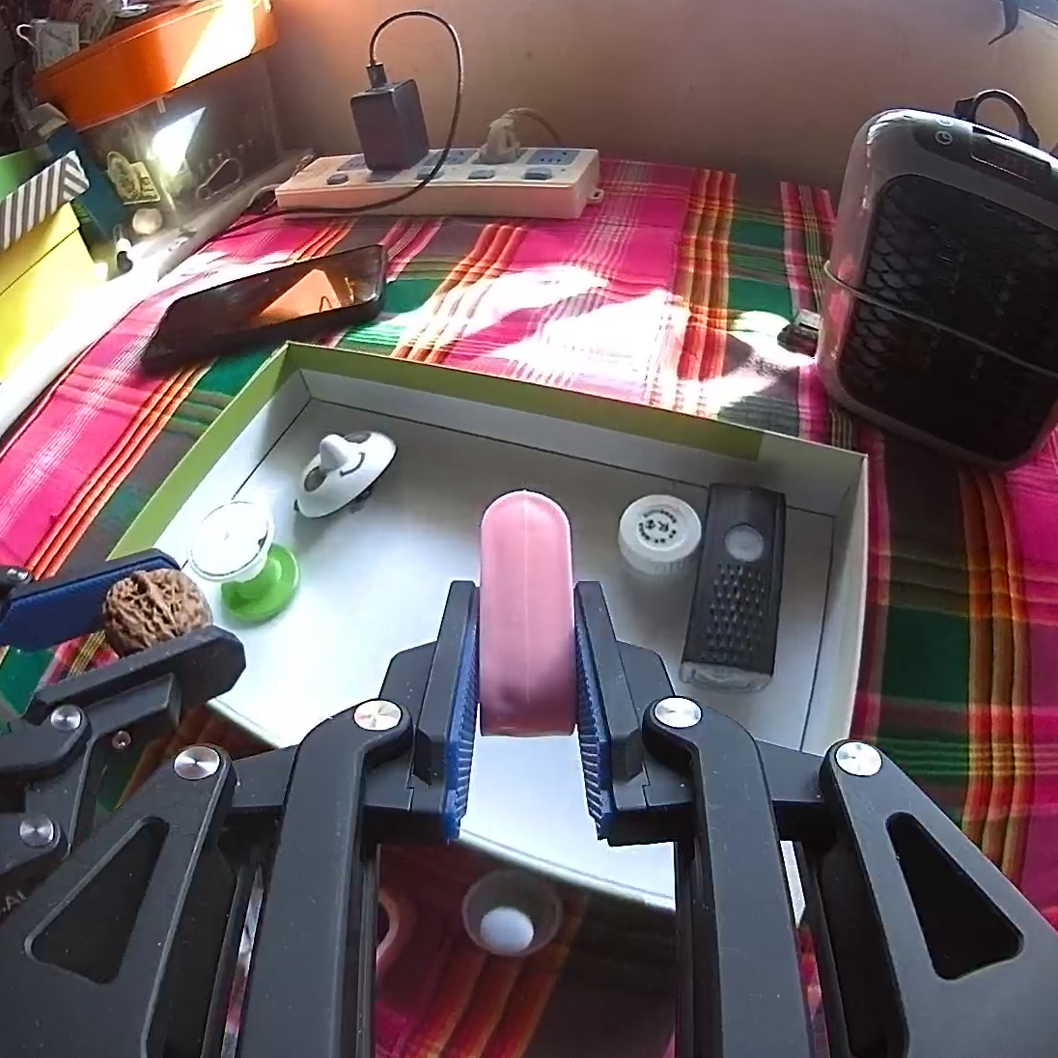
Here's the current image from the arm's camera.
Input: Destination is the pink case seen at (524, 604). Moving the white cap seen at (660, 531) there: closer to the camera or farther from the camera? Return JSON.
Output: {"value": "closer"}
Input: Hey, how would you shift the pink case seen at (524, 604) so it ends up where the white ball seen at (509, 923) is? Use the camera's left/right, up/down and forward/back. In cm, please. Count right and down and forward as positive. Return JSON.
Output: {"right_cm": -0.3, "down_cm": 8.0, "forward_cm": -0.3}
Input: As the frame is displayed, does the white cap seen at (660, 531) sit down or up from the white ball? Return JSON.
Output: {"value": "up"}
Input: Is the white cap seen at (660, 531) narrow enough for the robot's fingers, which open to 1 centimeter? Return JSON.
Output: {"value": false}
